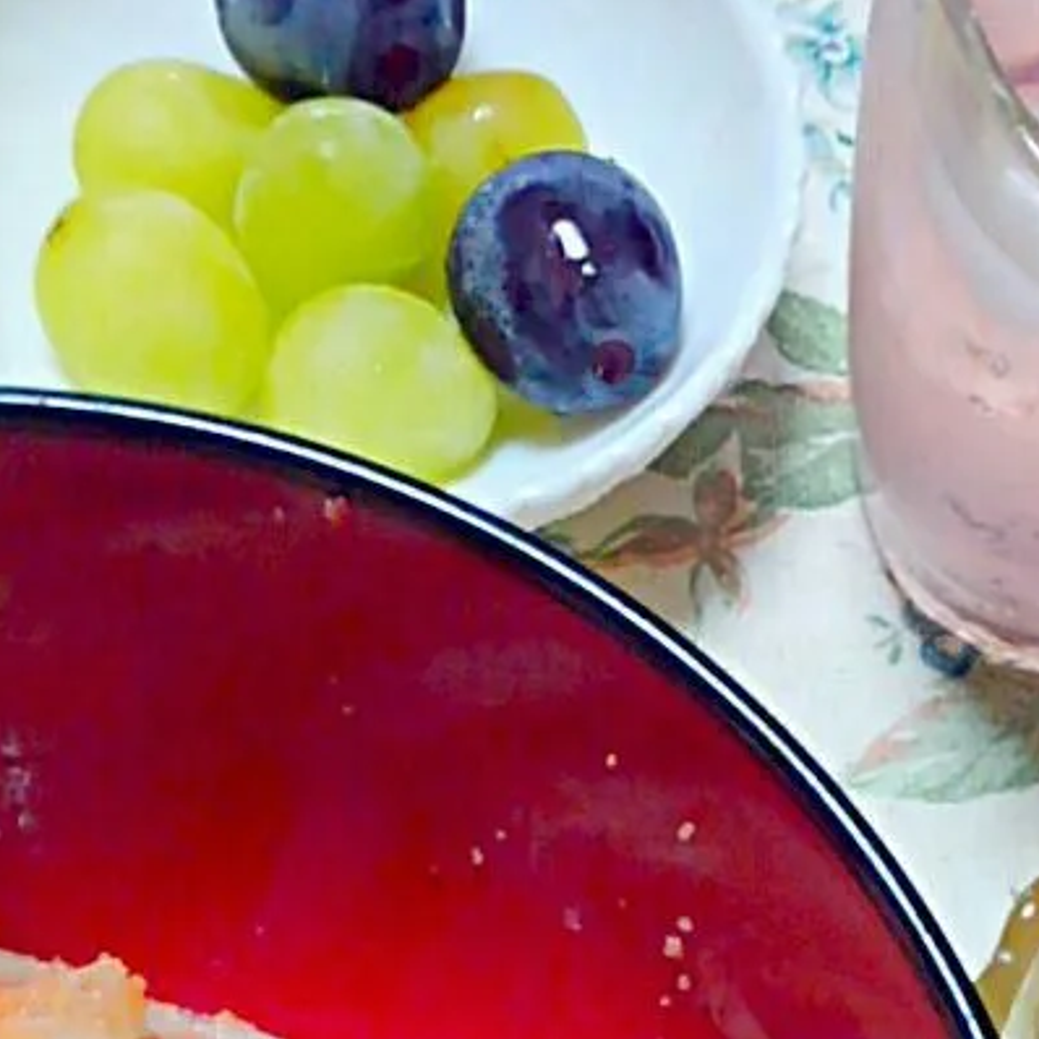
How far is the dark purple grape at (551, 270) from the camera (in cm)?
35.5
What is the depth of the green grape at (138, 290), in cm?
35.8
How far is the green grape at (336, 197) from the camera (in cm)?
36.1
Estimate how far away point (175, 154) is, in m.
0.374
